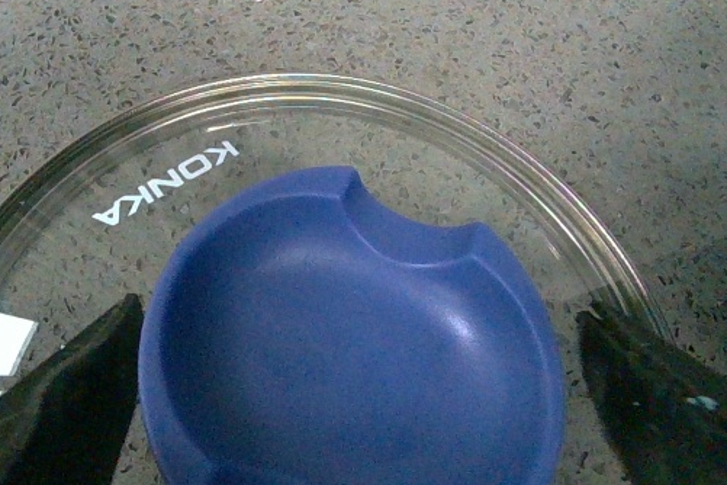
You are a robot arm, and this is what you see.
Do you know how far the fingertips are from the blue knob at (350, 350) (cm)? 1.5
